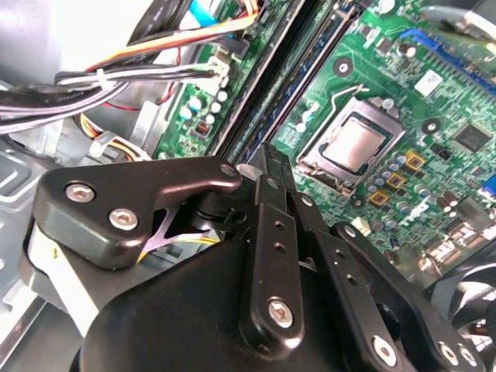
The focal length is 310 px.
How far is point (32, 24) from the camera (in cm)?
20.4
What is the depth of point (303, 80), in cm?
19.1
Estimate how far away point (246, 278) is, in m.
0.07
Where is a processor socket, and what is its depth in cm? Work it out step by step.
Position in the image: (350, 142)
Edges: (317, 179), (380, 108)
Size in pixels = √((380 - 317)² + (179 - 108)²) = 95 px
Actual size ≈ 6.6 cm
Depth = focal length × actual size / size in pixels = 310 × 6.6 / 95 = 21.5 cm
